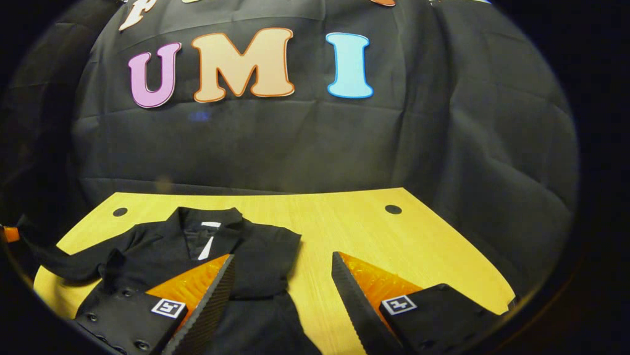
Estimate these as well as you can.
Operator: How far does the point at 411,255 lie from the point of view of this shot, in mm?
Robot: 391 mm
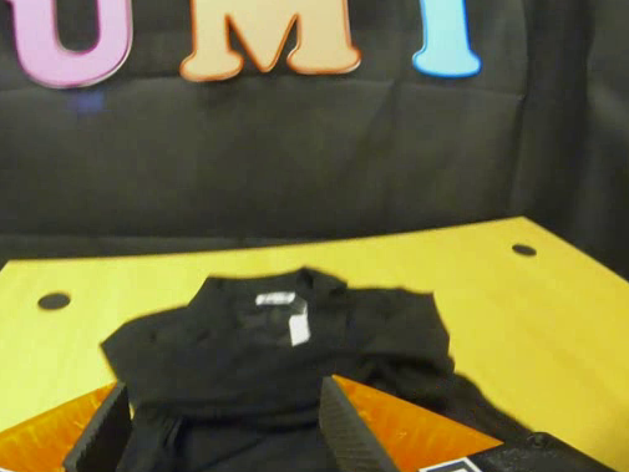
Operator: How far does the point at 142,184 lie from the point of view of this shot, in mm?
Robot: 701 mm
